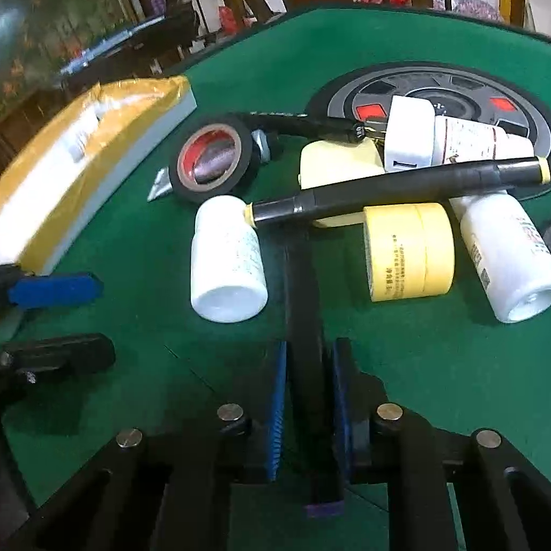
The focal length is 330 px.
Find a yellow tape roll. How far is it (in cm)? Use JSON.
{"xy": [409, 238], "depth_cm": 11.2}
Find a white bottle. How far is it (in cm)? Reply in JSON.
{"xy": [516, 269], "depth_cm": 10.5}
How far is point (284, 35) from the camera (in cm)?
43.6
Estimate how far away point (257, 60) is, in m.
0.371
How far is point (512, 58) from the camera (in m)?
0.289
